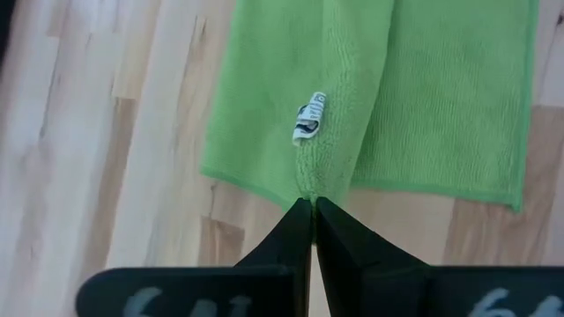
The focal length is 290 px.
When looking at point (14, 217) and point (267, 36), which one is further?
point (14, 217)

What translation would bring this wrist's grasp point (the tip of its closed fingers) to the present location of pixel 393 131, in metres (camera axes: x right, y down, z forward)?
(0.059, -0.038, 0.071)

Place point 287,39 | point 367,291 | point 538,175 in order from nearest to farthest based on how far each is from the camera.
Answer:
point 367,291
point 538,175
point 287,39

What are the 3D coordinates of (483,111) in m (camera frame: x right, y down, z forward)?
(0.118, -0.029, 0.167)

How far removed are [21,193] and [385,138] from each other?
0.38 meters

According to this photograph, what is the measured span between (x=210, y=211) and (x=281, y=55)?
13.1 centimetres

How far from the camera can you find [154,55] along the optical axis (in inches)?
10.21

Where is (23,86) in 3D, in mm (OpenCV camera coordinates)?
(-299, -85, 323)

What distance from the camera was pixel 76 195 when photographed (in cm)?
27.7

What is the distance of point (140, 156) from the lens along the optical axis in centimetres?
25.4

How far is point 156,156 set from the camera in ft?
0.81

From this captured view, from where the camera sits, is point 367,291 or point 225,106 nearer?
point 367,291

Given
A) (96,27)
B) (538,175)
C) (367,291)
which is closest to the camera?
(367,291)

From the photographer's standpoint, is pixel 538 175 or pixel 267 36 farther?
pixel 267 36

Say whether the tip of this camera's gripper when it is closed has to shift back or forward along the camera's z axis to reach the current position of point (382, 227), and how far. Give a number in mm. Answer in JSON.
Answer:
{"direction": "forward", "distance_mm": 73}

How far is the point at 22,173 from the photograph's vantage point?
0.31 metres

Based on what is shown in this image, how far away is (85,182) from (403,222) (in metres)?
0.29

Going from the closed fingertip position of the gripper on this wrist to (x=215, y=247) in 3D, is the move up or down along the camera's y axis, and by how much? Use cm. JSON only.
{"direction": "down", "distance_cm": 4.8}

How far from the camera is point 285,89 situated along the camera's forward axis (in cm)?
20.6

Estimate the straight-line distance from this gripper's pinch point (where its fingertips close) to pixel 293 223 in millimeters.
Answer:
29

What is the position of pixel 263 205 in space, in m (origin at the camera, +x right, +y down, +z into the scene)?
(-0.016, 0.033, 0.211)

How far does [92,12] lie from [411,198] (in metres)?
0.35

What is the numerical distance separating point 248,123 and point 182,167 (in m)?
0.07

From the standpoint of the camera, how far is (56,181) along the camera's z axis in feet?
0.95

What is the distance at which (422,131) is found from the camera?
176 millimetres

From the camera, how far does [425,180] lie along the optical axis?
0.574ft

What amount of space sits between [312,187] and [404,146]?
0.09 m
